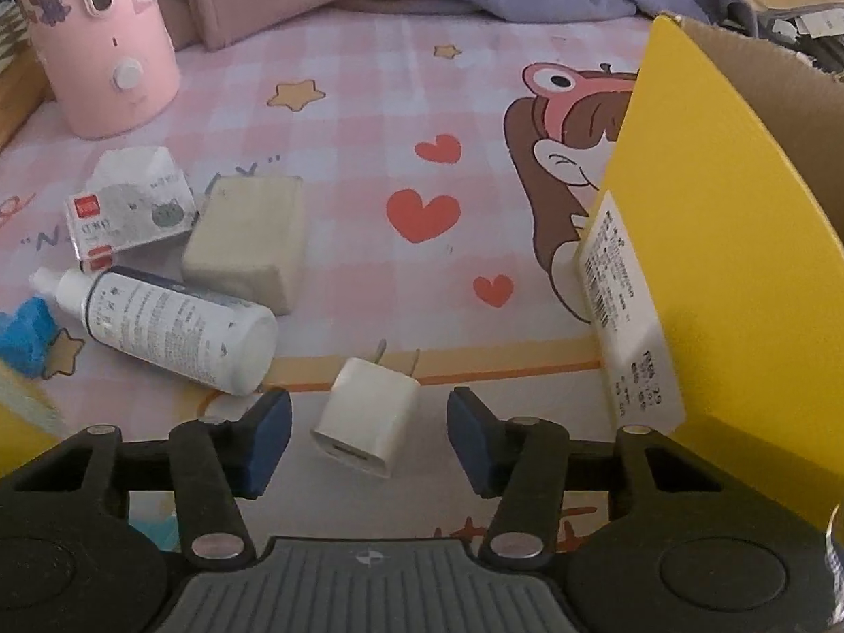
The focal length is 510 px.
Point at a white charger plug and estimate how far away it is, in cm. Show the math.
Pixel: (367, 417)
Opposite edges: (327, 401), (405, 431)
Apparent span = √((405 - 327)² + (431 - 401)²) = 84 px
Physical span ≈ 2.6 cm
Distance from the camera = focal length × physical span / apparent span = 510 × 2.6 / 84 = 15.8 cm
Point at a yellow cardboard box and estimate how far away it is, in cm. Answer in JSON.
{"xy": [744, 261], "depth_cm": 9.4}
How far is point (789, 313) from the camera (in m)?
0.078
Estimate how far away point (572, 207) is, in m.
0.233
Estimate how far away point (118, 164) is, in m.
0.232
